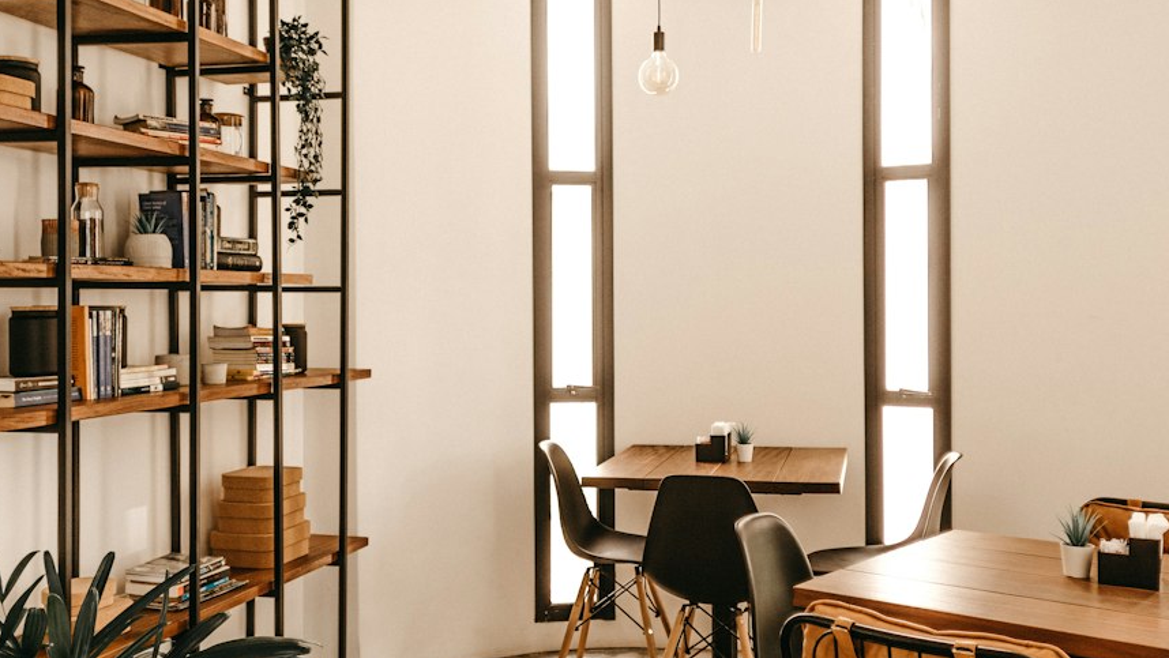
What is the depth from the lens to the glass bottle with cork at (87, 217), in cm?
318.9
